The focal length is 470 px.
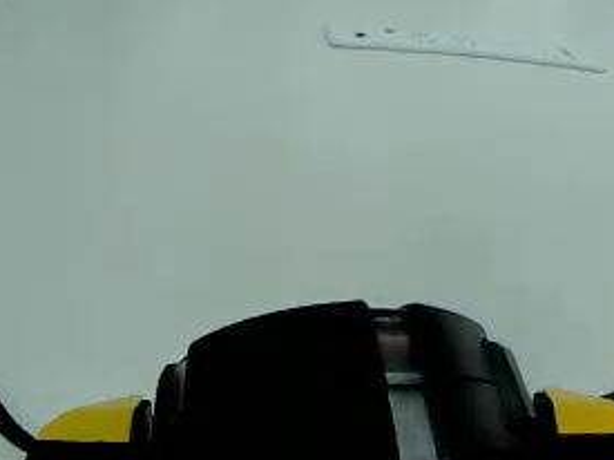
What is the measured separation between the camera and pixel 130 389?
162mm

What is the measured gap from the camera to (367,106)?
30.4 cm

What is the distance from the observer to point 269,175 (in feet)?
0.819

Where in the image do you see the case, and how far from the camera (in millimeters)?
(342, 432), 72 millimeters

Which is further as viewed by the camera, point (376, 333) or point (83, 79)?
point (83, 79)

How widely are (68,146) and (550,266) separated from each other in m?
0.279

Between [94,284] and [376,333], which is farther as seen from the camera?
[94,284]

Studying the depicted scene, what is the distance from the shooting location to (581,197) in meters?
0.241

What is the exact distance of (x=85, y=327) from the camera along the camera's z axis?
0.588 ft

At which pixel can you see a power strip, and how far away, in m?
(461,45), 0.389 m

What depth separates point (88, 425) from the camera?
0.288 feet

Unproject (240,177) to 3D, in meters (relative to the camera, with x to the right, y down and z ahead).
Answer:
(-0.036, -0.027, 0.248)

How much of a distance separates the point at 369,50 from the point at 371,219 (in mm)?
201

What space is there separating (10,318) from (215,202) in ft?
0.382

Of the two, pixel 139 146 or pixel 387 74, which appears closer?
pixel 139 146

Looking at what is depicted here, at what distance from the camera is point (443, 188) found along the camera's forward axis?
24.6 cm

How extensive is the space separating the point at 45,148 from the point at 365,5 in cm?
35.0

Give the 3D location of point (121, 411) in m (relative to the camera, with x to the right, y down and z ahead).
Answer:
(-0.041, 0.041, 0.094)

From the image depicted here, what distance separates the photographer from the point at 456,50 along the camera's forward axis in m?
0.378
